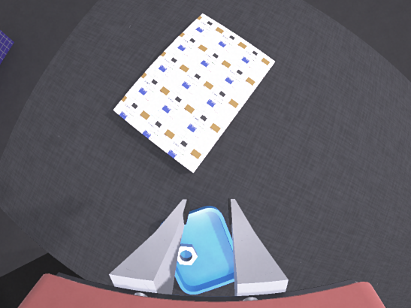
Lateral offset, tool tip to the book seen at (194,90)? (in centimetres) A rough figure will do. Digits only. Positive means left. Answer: 4
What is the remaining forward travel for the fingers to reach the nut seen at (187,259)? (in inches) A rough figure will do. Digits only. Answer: 6
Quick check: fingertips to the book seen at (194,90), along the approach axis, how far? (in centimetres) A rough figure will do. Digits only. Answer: 24
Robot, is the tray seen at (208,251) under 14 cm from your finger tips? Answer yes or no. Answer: No
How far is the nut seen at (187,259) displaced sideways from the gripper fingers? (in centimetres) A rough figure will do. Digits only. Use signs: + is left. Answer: 5
